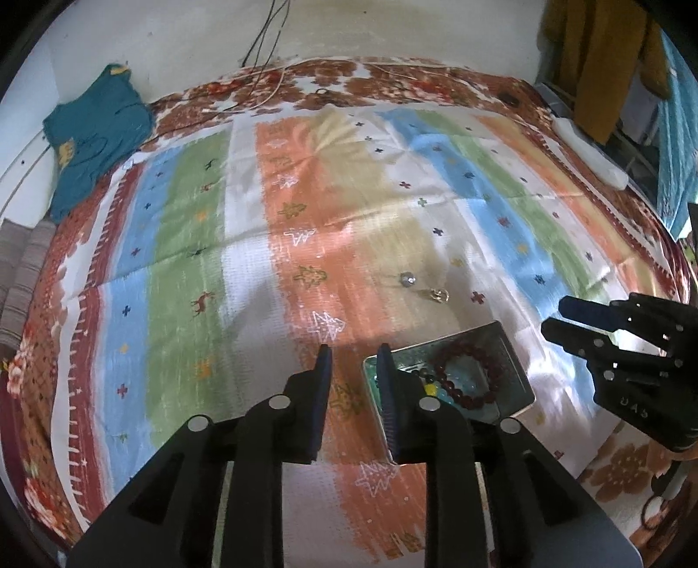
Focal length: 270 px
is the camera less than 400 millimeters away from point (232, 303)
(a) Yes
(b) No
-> a
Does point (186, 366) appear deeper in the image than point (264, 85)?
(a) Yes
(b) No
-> b
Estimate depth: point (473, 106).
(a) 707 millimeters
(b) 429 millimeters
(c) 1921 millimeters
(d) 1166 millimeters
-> a
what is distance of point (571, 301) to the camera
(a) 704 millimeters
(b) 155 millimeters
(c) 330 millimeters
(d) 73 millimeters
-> b
